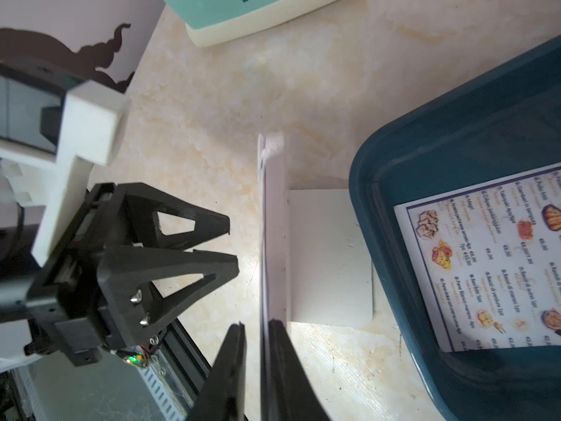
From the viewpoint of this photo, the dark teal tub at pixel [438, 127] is 24.2 cm away.
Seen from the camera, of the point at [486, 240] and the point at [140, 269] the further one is the point at [486, 240].
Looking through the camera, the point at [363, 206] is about 22.5 cm away.
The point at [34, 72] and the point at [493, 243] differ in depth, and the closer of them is the point at [34, 72].
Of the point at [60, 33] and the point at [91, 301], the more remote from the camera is the point at [60, 33].
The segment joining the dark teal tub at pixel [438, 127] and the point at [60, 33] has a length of 57.5 cm.
